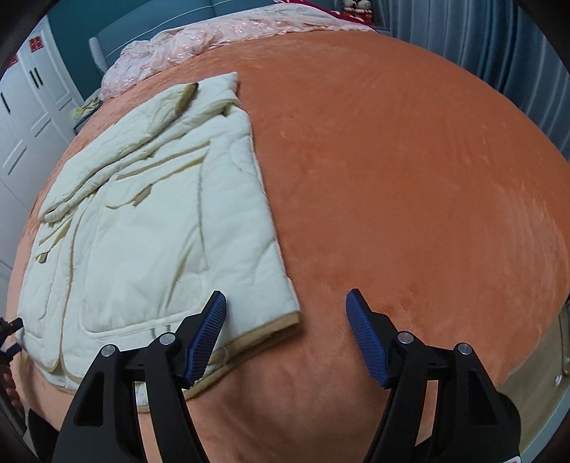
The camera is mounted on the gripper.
> If I'm looking through this camera, how far away is the point at 219,349? Measure in mm.
The point at 219,349 sits about 111 mm away.
> If I'm looking through this camera, how far away is the point at 342,321? Measure in mm.
The point at 342,321 sits about 116 mm away.
> If I'm looking through this camera, how far away is the point at 448,115? Measure in mm.
The point at 448,115 sits about 221 mm away.
> If I'm looking through this camera, how far away is the point at 234,113? Measure in mm.
The point at 234,113 sits about 229 mm away.
> If I'm looking through this camera, how far away is the point at 301,168? Measure in mm.
The point at 301,168 sits about 195 mm away.
> If I'm looking through this camera, how far away is the point at 366,412? Measure in mm.
The point at 366,412 sits about 88 mm away.
> I'd like the distance from the camera to the point at 444,203. Measure in mm.
Looks like 145 mm.
> Say how far the point at 444,203 is from the point at 219,349. Measure in mm.
Roughly 194 mm.
